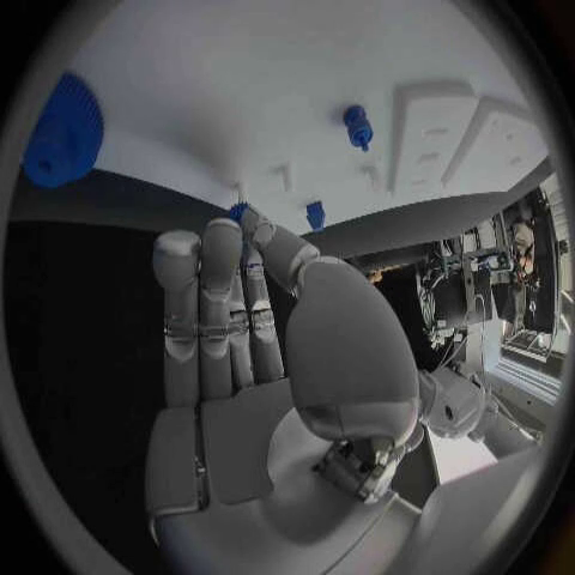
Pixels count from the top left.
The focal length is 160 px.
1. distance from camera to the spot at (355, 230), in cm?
Roughly 29.4 centimeters.
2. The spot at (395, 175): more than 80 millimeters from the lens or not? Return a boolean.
true
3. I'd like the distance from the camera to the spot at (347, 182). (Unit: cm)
It's about 13.3 centimeters away.
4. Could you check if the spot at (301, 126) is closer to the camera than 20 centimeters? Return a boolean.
true
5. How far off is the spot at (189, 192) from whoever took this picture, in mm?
Maybe 113 millimeters.
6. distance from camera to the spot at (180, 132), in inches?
About 2.5 inches.
